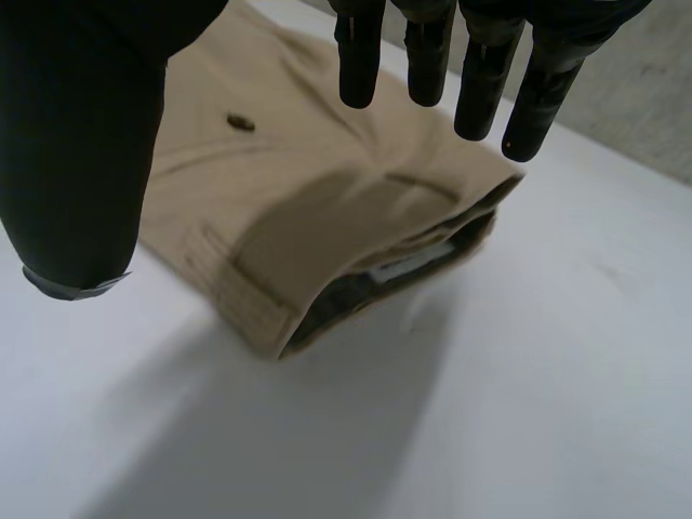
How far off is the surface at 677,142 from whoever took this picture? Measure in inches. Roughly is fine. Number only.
23

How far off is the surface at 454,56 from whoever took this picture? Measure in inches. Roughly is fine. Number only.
25

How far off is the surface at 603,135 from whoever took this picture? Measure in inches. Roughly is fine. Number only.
24

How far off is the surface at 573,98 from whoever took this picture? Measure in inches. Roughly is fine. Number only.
24

